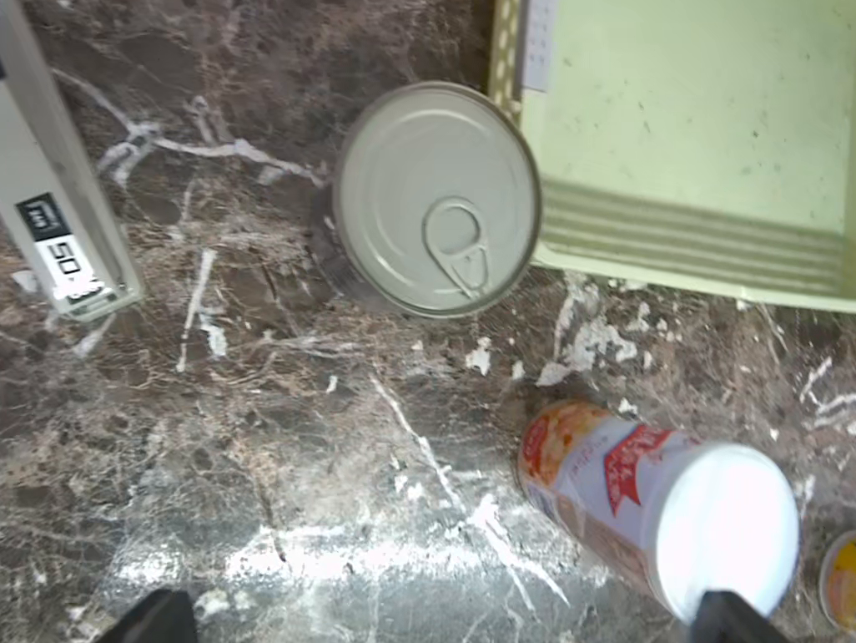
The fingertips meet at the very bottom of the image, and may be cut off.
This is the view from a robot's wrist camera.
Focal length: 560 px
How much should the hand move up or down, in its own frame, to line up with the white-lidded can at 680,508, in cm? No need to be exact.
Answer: Move the gripper 7 centimeters down.
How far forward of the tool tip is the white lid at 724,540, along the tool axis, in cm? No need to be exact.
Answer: Something like 8 centimeters.
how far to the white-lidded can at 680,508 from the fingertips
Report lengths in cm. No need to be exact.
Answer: 14 centimeters away.
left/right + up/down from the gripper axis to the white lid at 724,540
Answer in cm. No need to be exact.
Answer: Move the gripper 10 centimeters right and 8 centimeters down.
